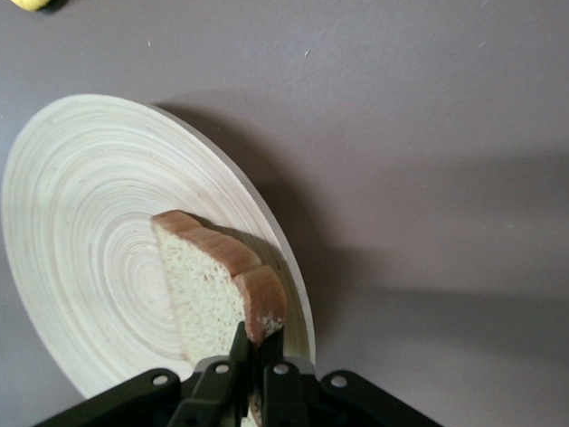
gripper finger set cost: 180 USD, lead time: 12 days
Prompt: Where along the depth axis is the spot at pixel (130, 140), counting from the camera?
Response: That's 22.5 centimetres.

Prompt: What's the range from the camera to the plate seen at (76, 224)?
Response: It's 29.2 centimetres away.

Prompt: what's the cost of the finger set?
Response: 180 USD

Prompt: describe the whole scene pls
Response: A black gripper reaches in from the bottom edge toward a piece of white bread with a brown crust. The bread sits on a pale round plate with swirling ring marks, on a plain grey surface. A bit of something yellow shows at the top left corner.

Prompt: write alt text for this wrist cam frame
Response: A black robotic gripper closes in on a piece of bread on a pale round plate.

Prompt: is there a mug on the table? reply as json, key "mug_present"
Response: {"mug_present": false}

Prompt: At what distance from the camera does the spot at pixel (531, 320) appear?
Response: Maybe 18.0 centimetres.

